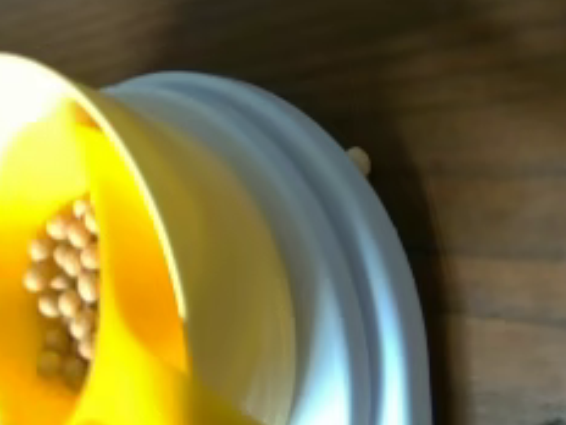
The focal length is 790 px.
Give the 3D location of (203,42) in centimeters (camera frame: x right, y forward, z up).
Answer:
(-2.3, 23.3, 4.9)

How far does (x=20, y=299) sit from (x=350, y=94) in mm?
96

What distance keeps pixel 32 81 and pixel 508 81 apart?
101mm

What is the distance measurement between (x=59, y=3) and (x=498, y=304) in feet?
0.603

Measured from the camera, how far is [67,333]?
0.186m

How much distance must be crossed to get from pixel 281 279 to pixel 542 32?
0.077m

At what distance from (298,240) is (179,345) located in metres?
0.050

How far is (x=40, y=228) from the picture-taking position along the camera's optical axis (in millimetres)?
191

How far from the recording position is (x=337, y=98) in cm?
20.5

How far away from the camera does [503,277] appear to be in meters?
0.178

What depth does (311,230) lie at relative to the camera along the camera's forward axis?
0.553 ft

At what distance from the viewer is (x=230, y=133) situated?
0.179 m

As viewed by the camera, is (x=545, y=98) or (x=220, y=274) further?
(x=545, y=98)

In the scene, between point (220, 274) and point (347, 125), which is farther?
point (347, 125)

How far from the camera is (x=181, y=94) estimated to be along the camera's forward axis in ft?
0.640

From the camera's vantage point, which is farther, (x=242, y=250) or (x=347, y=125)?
(x=347, y=125)

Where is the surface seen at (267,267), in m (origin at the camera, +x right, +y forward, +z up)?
(-0.003, 0.157, -0.011)

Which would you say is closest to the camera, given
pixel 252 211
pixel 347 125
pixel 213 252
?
pixel 213 252

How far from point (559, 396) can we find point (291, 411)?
58 millimetres

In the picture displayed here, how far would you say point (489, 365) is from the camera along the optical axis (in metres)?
0.180

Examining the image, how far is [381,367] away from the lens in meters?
0.170

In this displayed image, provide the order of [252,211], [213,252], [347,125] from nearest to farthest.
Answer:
[213,252], [252,211], [347,125]

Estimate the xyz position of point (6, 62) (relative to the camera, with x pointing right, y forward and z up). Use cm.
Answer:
(-5.2, 14.9, 2.8)
